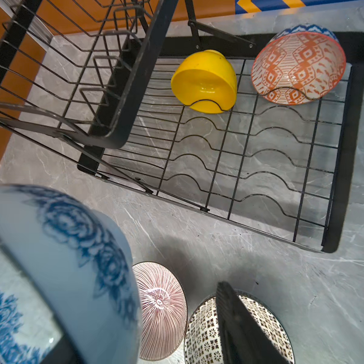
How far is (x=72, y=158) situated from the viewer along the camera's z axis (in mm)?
470

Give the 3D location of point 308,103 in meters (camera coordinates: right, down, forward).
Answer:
(0.206, -0.121, 0.349)

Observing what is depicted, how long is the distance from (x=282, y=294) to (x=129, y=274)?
294 millimetres

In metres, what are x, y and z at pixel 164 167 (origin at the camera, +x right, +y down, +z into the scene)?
(-0.035, -0.027, 0.394)

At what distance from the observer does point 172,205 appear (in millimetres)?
376

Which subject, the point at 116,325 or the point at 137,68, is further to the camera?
the point at 137,68

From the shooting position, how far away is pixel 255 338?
67 millimetres

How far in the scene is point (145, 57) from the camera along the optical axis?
0.493 feet

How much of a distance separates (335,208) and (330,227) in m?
0.02

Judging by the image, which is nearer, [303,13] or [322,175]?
[322,175]

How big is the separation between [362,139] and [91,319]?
40.5cm

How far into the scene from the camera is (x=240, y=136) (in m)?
0.37

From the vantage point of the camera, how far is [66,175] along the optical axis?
46.3cm

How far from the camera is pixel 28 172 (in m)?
0.50

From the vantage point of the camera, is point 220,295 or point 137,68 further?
point 137,68

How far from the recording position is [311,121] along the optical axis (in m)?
0.34

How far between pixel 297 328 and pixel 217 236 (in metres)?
0.15
